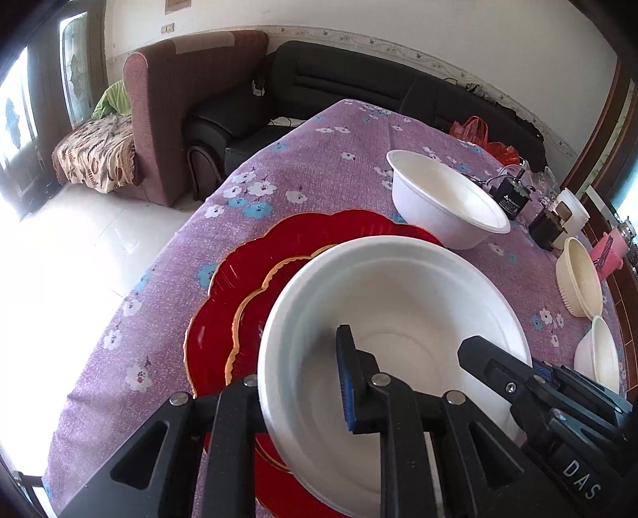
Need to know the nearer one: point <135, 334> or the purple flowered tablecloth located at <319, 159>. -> Point <135, 334>
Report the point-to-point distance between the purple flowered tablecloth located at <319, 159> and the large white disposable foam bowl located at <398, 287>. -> About 0.213 meters
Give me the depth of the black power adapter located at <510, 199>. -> About 0.302 meters
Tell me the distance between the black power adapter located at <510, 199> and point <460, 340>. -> About 0.332 meters
